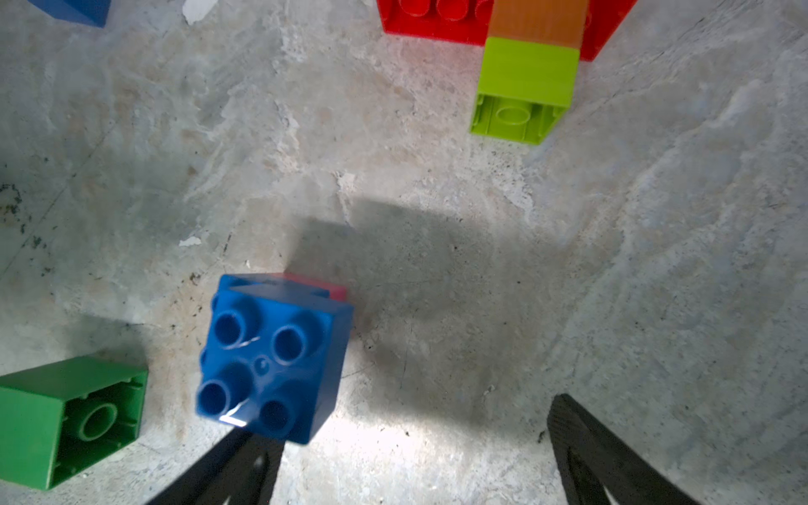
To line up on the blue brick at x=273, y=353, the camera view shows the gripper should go up.
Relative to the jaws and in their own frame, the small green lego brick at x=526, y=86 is 0.039 m right, 0.091 m up and 0.052 m forward.
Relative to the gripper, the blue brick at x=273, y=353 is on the left.
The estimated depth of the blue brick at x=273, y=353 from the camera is 0.074 m.
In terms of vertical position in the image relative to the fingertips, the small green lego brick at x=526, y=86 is further up.
